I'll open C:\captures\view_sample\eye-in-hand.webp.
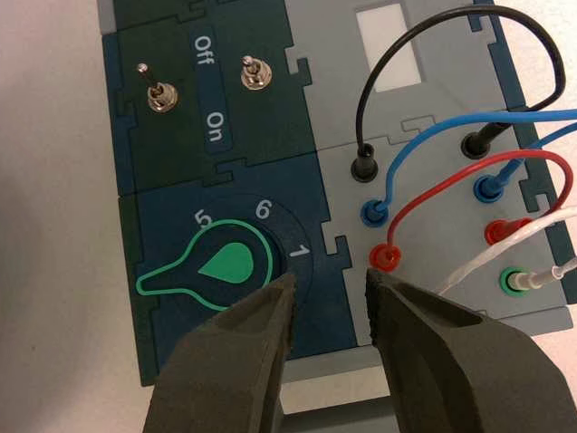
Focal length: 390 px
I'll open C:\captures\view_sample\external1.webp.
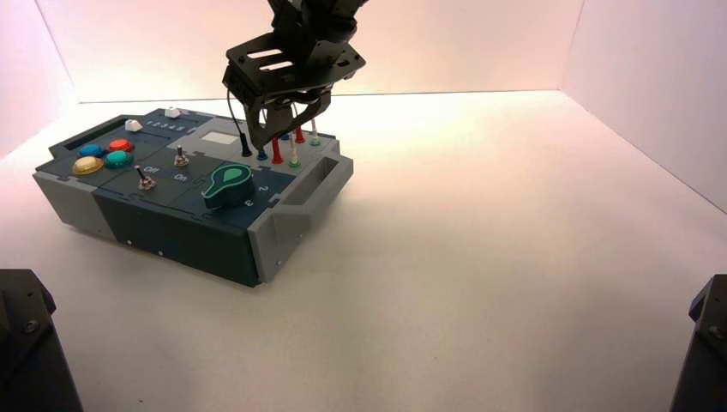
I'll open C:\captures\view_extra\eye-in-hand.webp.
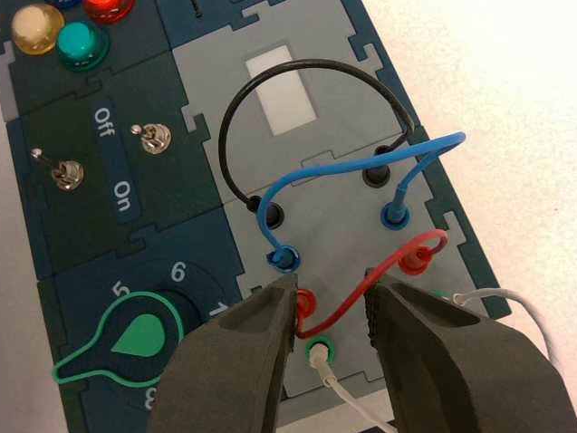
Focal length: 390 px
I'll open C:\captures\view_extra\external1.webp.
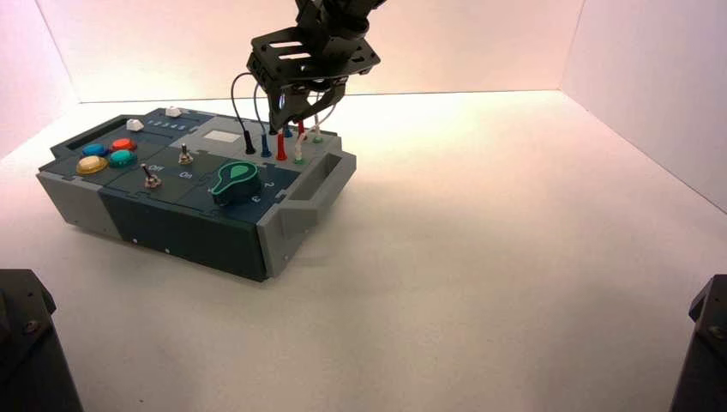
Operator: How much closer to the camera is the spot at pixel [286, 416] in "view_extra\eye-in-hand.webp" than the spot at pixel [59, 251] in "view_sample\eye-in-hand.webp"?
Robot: 12.7 cm
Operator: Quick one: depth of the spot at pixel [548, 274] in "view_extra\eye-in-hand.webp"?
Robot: 24.5 cm
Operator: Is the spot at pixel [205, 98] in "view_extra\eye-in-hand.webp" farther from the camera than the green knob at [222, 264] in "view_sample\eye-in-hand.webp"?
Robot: yes
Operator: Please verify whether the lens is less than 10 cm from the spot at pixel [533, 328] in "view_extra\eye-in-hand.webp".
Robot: no
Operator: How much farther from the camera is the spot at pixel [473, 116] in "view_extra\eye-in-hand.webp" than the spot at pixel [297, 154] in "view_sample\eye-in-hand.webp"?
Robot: 7.1 cm
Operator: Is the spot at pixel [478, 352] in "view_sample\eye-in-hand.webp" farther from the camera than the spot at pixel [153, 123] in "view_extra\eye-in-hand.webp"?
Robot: no
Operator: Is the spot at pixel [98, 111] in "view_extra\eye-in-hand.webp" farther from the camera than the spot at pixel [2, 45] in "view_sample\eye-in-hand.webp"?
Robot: no
